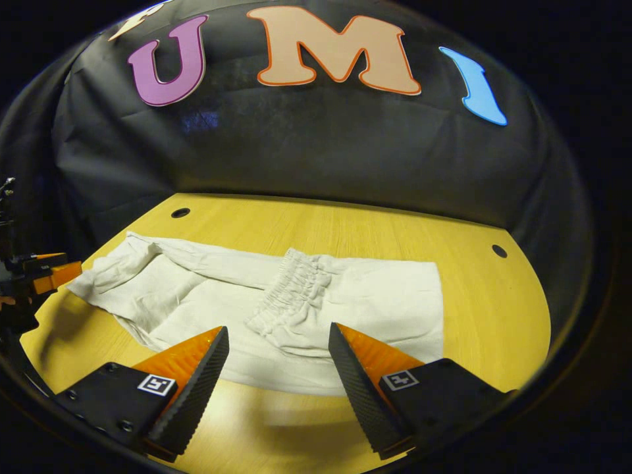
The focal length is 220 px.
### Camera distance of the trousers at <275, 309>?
0.224m

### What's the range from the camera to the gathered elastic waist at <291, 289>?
0.240m

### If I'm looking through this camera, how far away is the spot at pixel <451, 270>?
0.349m

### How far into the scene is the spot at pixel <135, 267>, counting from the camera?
0.262m

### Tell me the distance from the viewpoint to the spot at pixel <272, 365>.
0.189m

